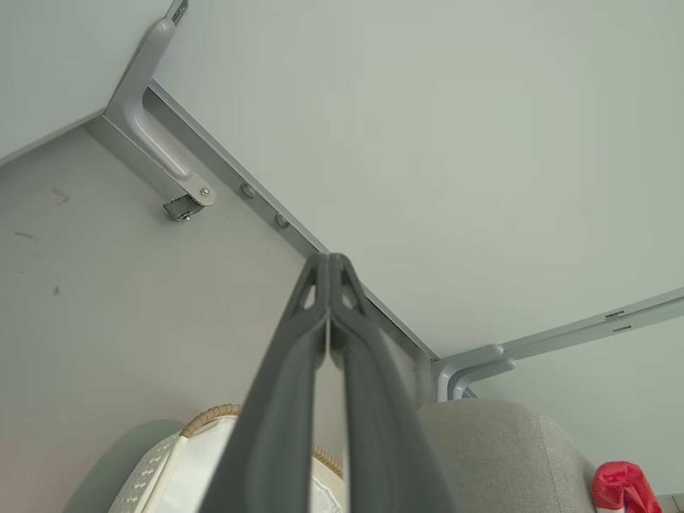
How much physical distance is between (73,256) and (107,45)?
26.6 cm

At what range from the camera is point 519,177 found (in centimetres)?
57.5

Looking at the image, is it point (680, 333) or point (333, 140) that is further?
point (680, 333)

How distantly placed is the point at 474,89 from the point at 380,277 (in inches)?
16.08

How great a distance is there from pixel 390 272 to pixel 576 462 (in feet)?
1.43

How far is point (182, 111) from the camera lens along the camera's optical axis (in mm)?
590

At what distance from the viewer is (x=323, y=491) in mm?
459

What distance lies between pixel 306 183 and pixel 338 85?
0.610 feet

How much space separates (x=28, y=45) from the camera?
244 mm

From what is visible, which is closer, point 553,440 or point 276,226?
point 553,440

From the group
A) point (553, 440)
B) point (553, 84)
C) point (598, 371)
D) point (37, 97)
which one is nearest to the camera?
point (37, 97)

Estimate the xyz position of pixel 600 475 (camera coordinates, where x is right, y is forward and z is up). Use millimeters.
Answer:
(378, 523, -321)

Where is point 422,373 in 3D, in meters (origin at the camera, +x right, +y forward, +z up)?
(0.217, 0.960, -0.314)

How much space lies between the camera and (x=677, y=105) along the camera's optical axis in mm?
468

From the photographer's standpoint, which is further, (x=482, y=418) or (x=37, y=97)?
(x=482, y=418)

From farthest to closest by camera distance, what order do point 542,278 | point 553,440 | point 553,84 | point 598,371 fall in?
point 598,371 > point 542,278 > point 553,440 > point 553,84

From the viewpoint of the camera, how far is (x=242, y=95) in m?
0.55

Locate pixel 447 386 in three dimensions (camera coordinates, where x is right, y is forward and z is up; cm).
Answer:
(26.4, 90.3, -32.7)

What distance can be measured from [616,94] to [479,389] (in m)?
0.78

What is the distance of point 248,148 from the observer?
2.019ft

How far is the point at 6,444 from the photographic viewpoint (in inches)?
12.39

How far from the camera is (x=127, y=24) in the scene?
340 mm

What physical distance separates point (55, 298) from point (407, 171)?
0.54 m
